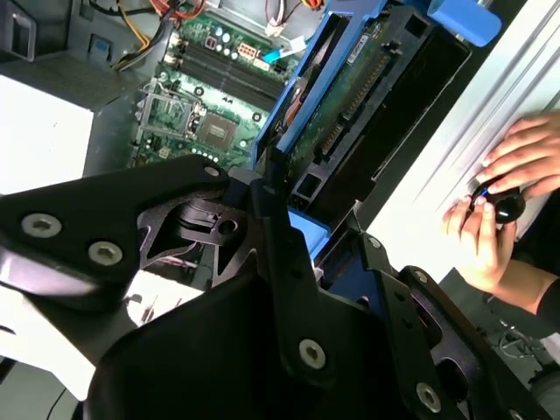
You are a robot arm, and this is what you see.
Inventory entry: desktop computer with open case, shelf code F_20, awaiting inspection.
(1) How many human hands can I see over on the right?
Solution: Two hands
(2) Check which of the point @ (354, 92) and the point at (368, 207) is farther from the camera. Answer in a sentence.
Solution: Comparing how far the point @ (354, 92) and the point at (368, 207) are from the camera, the farther is the point at (368, 207).
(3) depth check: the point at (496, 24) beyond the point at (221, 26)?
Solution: no
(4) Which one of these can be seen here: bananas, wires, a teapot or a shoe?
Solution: Wires
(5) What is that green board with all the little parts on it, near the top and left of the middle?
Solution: It is a computer motherboard.
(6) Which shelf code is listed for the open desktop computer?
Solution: The listed shelf code is F_20.
